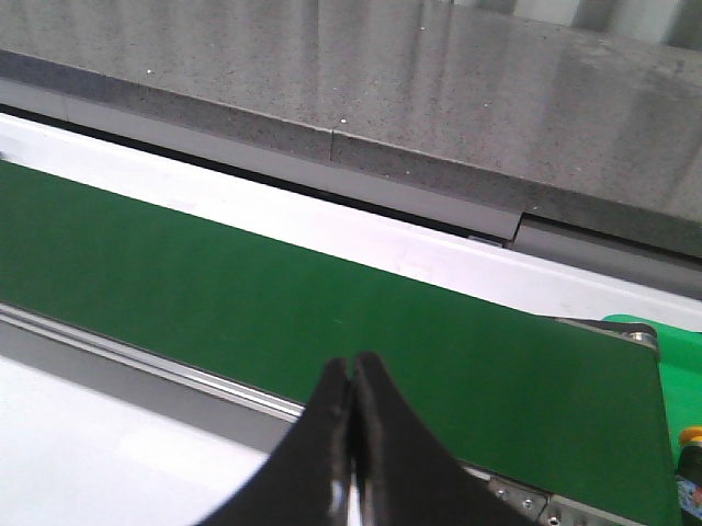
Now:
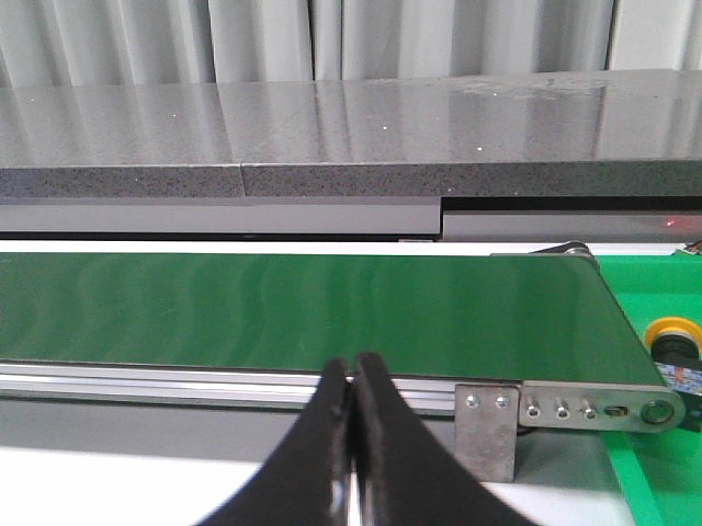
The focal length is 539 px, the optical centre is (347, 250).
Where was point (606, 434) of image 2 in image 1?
out of view
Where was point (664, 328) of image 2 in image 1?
[696, 436]
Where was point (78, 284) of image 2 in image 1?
[170, 254]
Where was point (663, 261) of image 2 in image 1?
out of view
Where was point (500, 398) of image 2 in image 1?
[528, 500]
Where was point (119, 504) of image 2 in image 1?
[184, 477]
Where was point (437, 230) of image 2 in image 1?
[509, 236]
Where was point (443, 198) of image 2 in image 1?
[525, 213]
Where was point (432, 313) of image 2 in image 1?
[486, 383]
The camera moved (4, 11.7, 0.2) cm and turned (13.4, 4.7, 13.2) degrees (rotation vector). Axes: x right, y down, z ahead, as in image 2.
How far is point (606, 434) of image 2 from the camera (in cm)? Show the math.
In image 1: out of view, so can't triangulate
Estimated depth ≈ 30.3 cm
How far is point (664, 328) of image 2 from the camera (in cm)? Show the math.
In image 1: (696, 436)
Lens distortion: small
Corrected for the turn = (696, 436) rotated by (-13.4, -4.7, -13.2) degrees = (714, 488)
Disparity in y = 488 - 328 = 160 px
Pixels from centre = 488 - 250 = 238 px
Depth = (focal length * move down - pixels from centre * move ahead) / disparity = (539 * 11.7 - 238 * 0.2) / 160 = (6306.3 - 47.6) / 160 = 6258.7 / 160 = 39.1 cm
